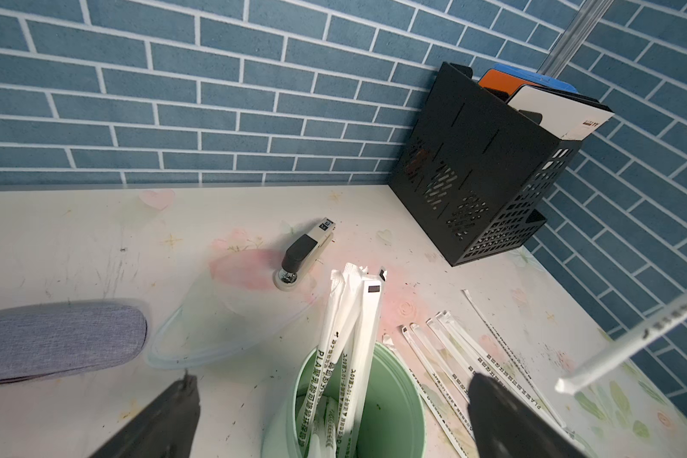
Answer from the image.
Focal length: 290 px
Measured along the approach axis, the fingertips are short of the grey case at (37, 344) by 0.14 m.
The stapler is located 0.33 m from the end effector's fingertips.
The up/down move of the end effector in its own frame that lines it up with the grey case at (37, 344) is 0.14 m down.
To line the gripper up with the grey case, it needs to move 0.28 m left.
